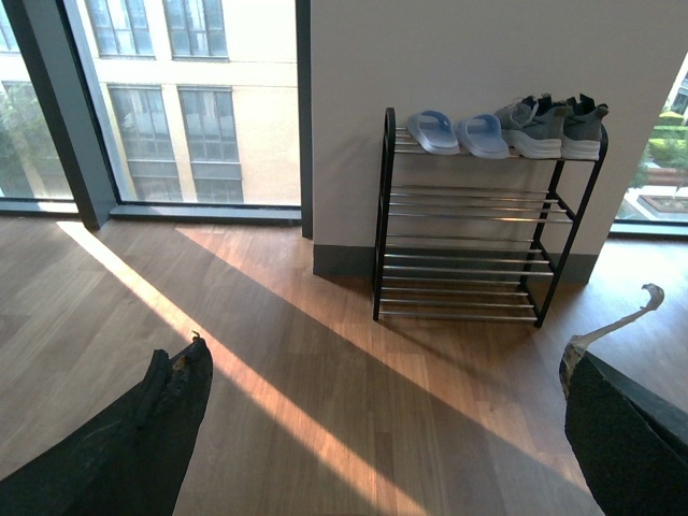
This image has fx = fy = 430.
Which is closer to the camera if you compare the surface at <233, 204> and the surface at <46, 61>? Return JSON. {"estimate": "surface at <46, 61>"}
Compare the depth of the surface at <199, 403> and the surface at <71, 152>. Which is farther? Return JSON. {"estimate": "surface at <71, 152>"}
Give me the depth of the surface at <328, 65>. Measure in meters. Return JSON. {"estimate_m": 1.02}
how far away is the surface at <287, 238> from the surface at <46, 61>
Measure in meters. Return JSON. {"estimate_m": 0.94}
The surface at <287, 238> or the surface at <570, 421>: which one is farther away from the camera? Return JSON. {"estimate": "surface at <287, 238>"}
